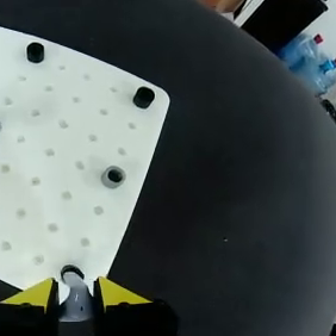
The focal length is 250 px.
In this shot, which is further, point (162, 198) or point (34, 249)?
point (162, 198)

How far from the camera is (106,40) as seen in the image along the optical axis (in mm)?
181

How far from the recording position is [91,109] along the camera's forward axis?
0.153m

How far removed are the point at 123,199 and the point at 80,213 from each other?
27 mm

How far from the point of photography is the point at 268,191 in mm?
217

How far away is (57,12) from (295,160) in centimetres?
26.9

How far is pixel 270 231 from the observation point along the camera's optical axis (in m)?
0.209

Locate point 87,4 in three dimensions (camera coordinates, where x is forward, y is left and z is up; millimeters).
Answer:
(186, 59, 151)

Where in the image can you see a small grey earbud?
[73,301]

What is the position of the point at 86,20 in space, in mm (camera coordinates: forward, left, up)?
(179, 58, 126)

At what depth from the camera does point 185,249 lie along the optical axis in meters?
0.165

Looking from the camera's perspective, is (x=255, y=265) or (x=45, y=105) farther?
(x=255, y=265)

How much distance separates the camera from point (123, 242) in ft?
0.479

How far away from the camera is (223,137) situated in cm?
20.4

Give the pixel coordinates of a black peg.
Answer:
(72, 273)

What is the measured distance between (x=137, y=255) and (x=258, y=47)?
0.280 meters

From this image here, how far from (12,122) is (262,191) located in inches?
7.92

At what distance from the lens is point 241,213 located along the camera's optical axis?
0.639ft

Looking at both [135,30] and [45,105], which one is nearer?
[45,105]
